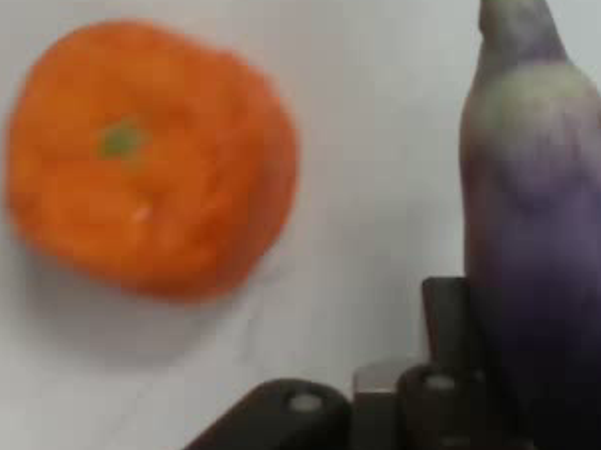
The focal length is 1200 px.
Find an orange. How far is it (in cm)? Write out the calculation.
Pixel: (151, 157)
Edges: (13, 112), (290, 209)
Size in pixels = √((290 - 13)² + (209 - 112)²) = 293 px
True size ≈ 6.0 cm
Depth = focal length · true size / size in pixels = 1200 · 6.0 / 293 = 24.6 cm
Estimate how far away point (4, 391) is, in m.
0.278
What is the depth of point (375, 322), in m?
0.276
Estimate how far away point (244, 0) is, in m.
0.284
